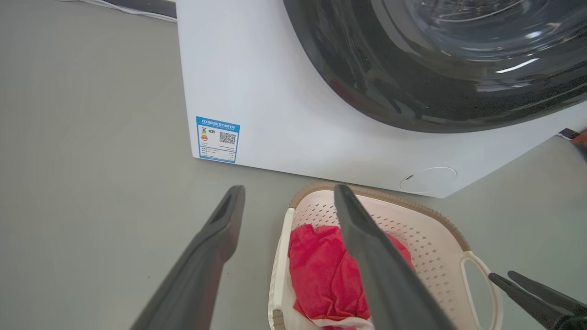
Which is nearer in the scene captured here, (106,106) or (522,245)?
(106,106)

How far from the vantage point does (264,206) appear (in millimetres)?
459

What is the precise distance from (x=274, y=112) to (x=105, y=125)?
0.339m

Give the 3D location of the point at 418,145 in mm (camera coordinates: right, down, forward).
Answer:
(229, -53, 402)

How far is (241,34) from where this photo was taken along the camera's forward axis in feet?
0.908

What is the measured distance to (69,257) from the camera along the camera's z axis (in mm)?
309

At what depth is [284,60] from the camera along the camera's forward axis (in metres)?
0.301

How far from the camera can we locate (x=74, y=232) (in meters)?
0.328

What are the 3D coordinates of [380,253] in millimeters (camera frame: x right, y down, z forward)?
(32, 29, 81)

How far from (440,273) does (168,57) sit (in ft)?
2.587

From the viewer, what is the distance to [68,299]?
0.934 feet

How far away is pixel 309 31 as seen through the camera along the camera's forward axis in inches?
9.86

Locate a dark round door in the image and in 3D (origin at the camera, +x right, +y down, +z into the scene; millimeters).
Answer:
(412,68), at (149, -131, 275)

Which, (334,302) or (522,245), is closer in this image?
(334,302)

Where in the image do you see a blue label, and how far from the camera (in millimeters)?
(218, 139), 421 millimeters

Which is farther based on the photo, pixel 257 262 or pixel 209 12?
pixel 257 262

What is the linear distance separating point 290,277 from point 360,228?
1.089ft

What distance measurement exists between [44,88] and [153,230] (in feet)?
1.221

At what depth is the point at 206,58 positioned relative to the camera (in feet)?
0.981
